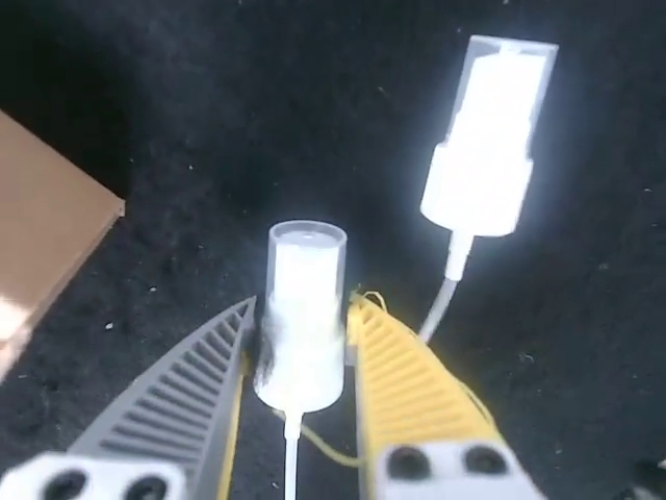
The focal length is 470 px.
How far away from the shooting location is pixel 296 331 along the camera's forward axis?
115 millimetres

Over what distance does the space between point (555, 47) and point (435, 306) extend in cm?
7.6

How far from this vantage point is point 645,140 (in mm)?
128

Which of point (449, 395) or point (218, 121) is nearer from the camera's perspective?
point (449, 395)

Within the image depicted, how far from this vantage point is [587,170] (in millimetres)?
132

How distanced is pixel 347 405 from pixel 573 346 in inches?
3.16

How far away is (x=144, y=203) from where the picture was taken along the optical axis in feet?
0.447

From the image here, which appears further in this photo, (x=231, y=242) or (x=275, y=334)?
(x=231, y=242)

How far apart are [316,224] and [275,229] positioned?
1.1cm

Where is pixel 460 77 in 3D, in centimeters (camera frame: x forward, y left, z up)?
(12.0, -3.5, 4.2)

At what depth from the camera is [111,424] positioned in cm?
8.3

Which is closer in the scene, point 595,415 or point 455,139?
point 455,139

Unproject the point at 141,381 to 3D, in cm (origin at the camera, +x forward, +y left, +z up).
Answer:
(9.5, 3.6, -2.8)

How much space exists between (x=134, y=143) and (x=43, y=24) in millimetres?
34

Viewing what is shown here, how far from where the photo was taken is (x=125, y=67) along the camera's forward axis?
0.393 ft

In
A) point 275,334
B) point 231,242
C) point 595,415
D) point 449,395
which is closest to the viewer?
point 449,395

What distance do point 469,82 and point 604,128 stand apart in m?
0.048

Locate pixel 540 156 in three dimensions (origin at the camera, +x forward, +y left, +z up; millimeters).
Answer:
(130, -60, 24)

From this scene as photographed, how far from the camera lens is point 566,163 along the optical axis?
0.131 meters

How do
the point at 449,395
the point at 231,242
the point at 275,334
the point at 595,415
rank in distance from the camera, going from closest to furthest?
the point at 449,395 < the point at 275,334 < the point at 231,242 < the point at 595,415

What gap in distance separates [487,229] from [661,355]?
0.101 meters

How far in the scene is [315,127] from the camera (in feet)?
0.415

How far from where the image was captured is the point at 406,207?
136mm
